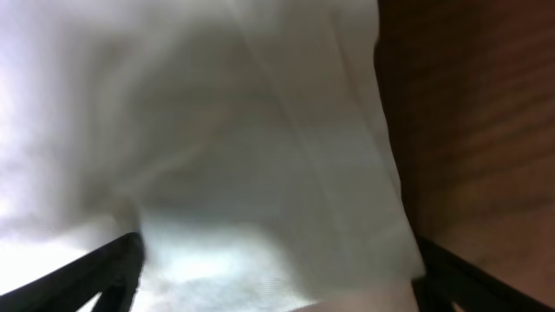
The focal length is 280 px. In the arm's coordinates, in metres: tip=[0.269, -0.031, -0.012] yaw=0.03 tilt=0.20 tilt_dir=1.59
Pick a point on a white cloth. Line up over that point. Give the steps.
White cloth: pixel (192, 108)
Where the gripper would land: (274, 254)
Gap right in the picture: about -0.025 m
Gap up in the picture: about 0.050 m
Picture right, in the arm's axes = (cos(yaw), sin(yaw)) = (cos(0.03), sin(0.03)) = (1.000, 0.030)
Picture up, in the arm's axes = (-sin(yaw), cos(yaw)) = (-0.030, 1.000)
Move = gap right * picture right + gap up * picture up = -0.025 * (1.000, 0.030) + 0.050 * (-0.030, 1.000) = (-0.027, 0.049) m
Target = tip + move = (0.269, -0.031) + (-0.027, 0.049) = (0.242, 0.018) m
Length of the move = sqrt((-0.027)^2 + 0.049^2) = 0.056 m
Already lined up (within 0.02 m)? 0.056 >= 0.02, so no
